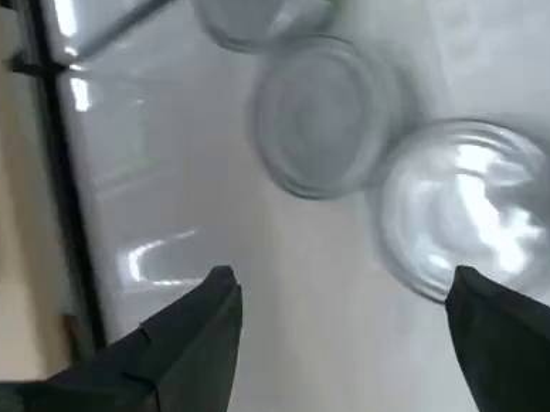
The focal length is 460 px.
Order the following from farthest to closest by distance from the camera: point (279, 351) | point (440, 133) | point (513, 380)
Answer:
point (279, 351) → point (440, 133) → point (513, 380)

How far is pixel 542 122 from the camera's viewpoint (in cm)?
20.6

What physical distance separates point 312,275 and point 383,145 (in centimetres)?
11.0

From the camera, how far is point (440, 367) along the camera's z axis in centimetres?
25.0

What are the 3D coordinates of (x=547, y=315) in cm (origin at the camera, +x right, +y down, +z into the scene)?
(4.7, 1.9, 7.6)

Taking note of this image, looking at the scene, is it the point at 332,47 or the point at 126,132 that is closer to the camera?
the point at 332,47

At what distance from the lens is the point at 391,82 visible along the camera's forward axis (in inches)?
9.02

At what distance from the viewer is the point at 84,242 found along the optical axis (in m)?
0.465

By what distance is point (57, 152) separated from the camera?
0.459 meters

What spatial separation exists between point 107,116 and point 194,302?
0.371m

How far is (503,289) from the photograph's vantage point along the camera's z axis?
8.9 cm

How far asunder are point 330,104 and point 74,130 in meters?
0.313

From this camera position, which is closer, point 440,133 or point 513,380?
point 513,380

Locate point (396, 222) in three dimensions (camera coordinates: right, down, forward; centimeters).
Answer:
(6.0, 0.8, 22.2)

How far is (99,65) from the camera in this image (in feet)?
1.364

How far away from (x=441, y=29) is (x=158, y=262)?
28.6 cm

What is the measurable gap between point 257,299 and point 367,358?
0.091m

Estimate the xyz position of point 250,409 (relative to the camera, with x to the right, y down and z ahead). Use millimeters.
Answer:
(-19, 156, 348)

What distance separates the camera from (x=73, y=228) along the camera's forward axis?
1.517ft

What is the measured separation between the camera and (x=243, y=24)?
0.267m

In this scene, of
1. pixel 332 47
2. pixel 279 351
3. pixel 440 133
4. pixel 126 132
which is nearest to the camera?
pixel 440 133

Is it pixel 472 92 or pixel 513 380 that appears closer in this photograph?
pixel 513 380
